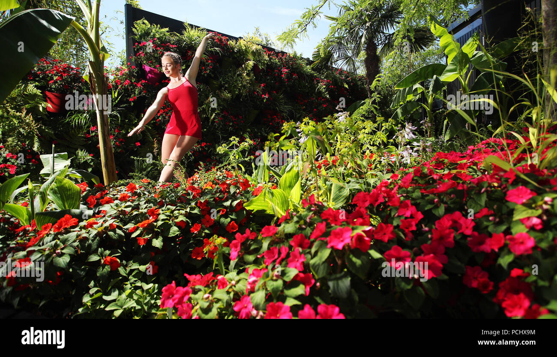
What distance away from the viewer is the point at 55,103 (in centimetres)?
491

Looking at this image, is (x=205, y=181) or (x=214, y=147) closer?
(x=205, y=181)

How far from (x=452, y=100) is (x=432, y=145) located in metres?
2.18

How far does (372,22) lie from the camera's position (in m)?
7.89

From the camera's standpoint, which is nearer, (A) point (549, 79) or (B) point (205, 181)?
(A) point (549, 79)

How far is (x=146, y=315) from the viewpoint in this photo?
147 centimetres

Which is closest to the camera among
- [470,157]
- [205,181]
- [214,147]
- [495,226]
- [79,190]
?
[495,226]

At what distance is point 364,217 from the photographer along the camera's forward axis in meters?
1.16

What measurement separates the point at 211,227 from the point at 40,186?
192 centimetres

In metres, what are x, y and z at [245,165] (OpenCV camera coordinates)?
(-0.66, -0.26, 5.72)

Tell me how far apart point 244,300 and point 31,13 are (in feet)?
8.78

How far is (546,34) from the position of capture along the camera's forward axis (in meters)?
1.92

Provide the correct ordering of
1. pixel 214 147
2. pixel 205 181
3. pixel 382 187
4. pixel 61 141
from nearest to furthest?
pixel 382 187 → pixel 205 181 → pixel 61 141 → pixel 214 147

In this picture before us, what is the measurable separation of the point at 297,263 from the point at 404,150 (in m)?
1.50

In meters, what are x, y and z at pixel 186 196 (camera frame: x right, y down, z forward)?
(-0.68, 0.13, 2.13)

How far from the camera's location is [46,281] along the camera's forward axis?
1.43 meters

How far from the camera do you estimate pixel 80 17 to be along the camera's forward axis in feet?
27.2

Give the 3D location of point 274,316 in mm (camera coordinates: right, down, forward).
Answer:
(-14, 432, 899)

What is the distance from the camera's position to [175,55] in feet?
12.6

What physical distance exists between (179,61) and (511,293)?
4212 mm

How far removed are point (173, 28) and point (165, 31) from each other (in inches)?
37.2

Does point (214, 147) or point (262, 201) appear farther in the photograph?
point (214, 147)

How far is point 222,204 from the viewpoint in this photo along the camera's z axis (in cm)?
186
